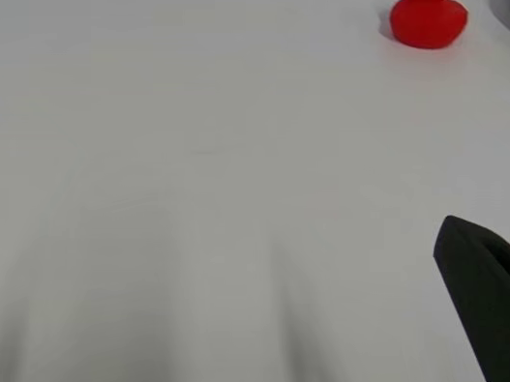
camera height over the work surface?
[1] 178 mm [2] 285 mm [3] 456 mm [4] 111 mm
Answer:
1
